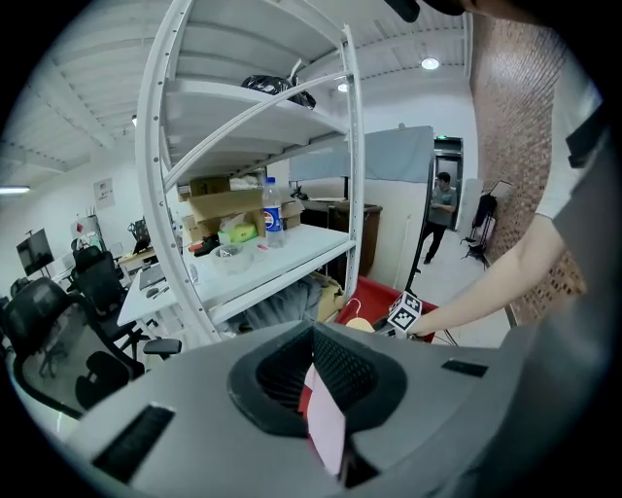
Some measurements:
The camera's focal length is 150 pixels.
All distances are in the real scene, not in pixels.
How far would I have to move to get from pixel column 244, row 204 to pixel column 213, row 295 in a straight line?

About 350 millimeters apart.

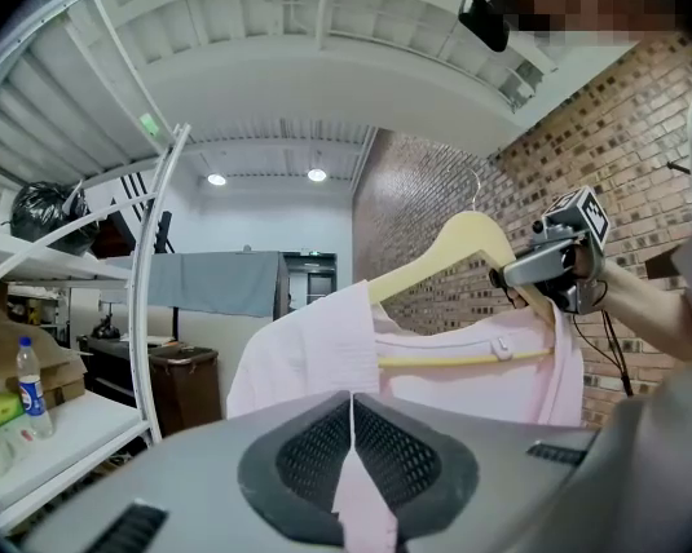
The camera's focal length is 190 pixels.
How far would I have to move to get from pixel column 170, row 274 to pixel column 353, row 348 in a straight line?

About 2051 millimeters apart.

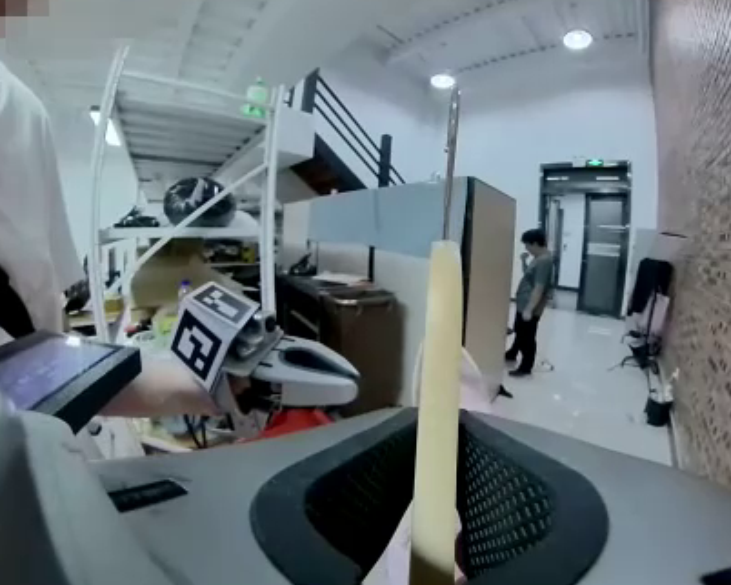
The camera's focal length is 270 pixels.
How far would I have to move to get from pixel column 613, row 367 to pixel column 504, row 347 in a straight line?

About 1984 millimeters apart.

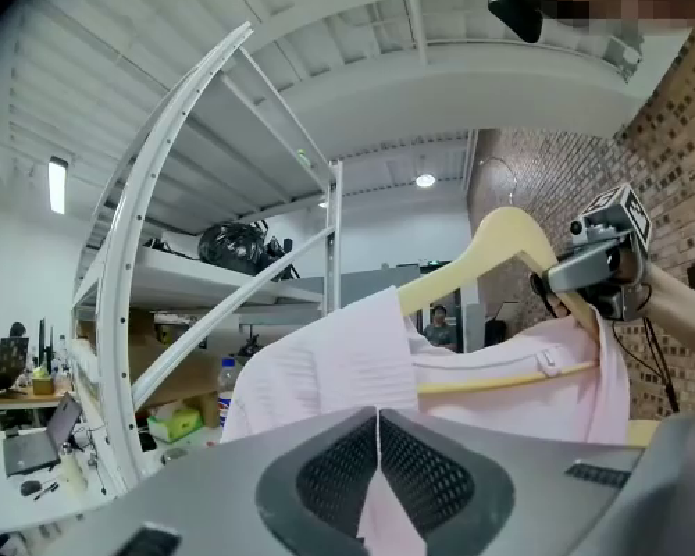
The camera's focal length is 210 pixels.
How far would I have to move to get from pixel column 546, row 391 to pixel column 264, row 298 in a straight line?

About 703 millimeters apart.

